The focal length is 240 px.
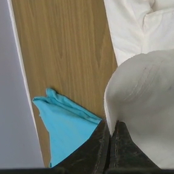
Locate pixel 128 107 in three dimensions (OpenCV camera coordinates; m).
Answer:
(0.030, 0.014, 0.167)

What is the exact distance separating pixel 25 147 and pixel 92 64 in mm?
371

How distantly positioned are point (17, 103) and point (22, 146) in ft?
0.400

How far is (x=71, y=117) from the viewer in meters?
0.418

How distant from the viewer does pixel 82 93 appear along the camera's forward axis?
414 millimetres

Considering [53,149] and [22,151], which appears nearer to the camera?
[53,149]

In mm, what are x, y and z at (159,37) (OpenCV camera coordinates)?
(78, -54, 250)

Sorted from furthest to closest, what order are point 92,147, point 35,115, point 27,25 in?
point 35,115, point 27,25, point 92,147

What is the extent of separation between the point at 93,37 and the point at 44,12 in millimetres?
118

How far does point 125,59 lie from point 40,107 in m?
0.245

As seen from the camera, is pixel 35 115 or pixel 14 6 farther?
pixel 35 115

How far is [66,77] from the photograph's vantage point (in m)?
0.435

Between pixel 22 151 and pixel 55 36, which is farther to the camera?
pixel 22 151

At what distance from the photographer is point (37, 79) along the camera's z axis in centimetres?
51.7

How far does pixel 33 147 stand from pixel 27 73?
0.736 ft

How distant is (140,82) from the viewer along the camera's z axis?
0.172 meters

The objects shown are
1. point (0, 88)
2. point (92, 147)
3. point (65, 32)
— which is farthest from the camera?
point (0, 88)

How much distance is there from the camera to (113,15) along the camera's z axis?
0.951ft

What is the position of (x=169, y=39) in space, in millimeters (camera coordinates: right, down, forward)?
(86, -50, 242)

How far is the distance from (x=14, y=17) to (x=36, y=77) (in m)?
0.125

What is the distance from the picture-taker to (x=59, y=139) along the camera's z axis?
20.04 inches

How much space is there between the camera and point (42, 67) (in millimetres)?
484

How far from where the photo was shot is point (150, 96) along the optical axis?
178mm
